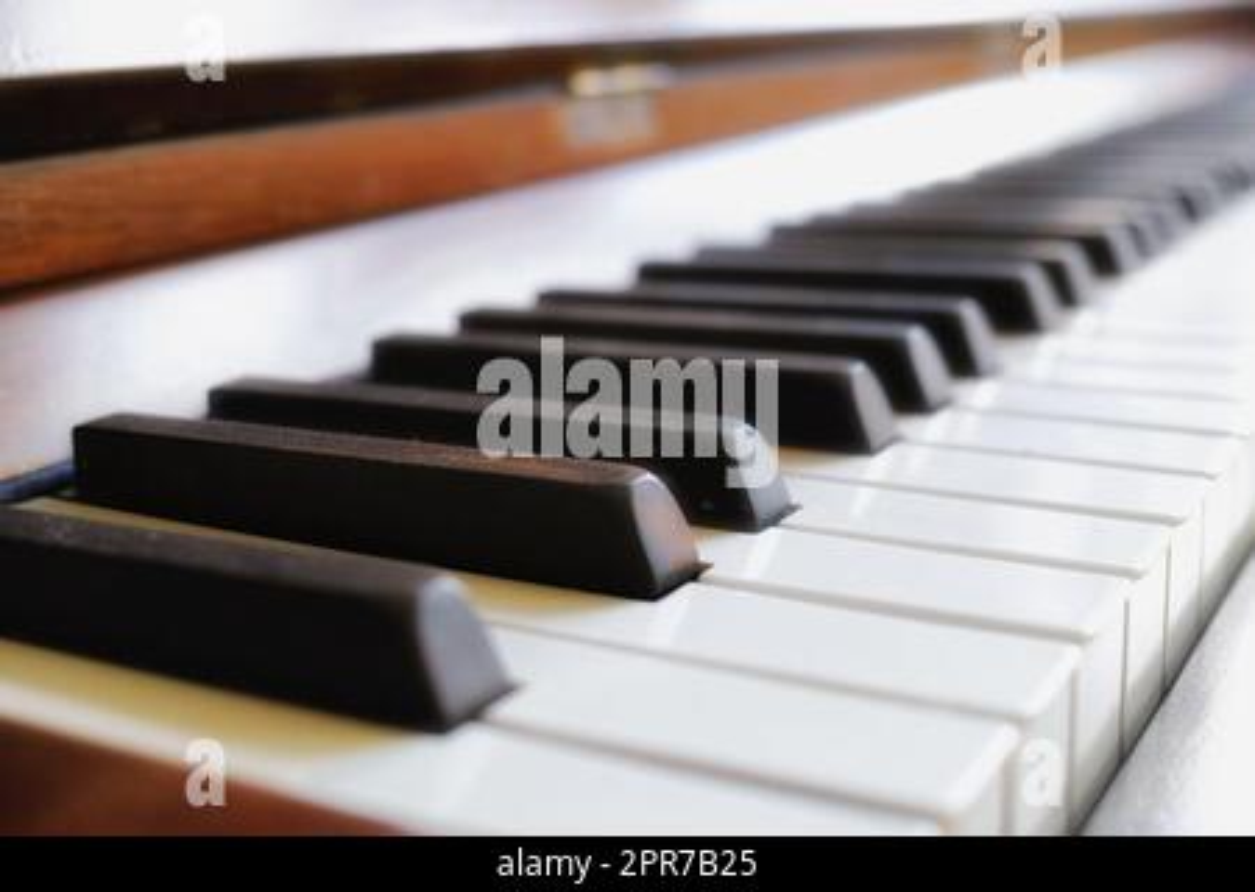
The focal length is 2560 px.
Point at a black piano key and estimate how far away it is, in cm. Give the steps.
Position in the image: (394, 500)
Endpoints: (76, 450), (690, 544)
Apparent span = sqrt((690 - 76)**2 + (544 - 450)**2) = 621 px
Actual span ~ 8.8 cm
Depth = focal length * actual span / apparent span = 2560 * 8.8 / 621 = 36.3 cm
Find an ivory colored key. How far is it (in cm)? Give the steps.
Position in the image: (835, 659)
Endpoints: (461, 575), (1069, 720)
Apparent span = sqrt((1069 - 461)**2 + (720 - 575)**2) = 625 px
Actual span ~ 7.9 cm
Depth = focal length * actual span / apparent span = 2560 * 7.9 / 625 = 32.4 cm
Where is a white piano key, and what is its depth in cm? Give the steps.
Position in the image: (581, 793)
Endpoints: (324, 776), (938, 826)
Apparent span = sqrt((938 - 324)**2 + (826 - 776)**2) = 616 px
Actual span ~ 7.0 cm
Depth = focal length * actual span / apparent span = 2560 * 7.0 / 616 = 29.1 cm
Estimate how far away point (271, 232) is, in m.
0.46
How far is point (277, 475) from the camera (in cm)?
37.0
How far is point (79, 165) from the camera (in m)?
0.40
